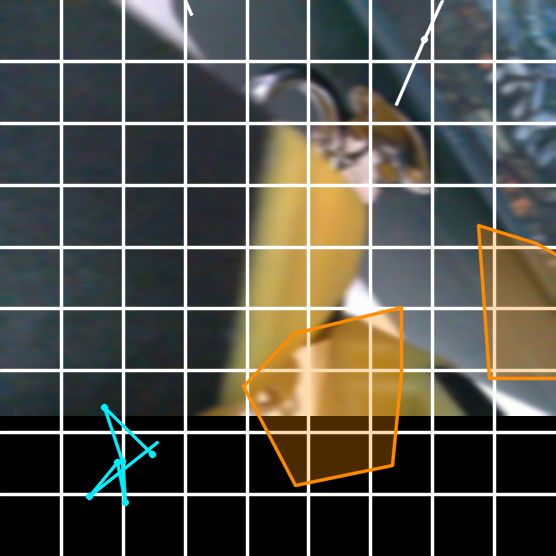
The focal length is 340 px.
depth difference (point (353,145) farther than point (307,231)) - 2 inches
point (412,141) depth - 3 inches
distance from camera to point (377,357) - 3 inches
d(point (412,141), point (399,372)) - 2 inches
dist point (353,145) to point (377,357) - 2 inches
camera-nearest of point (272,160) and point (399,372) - point (272,160)
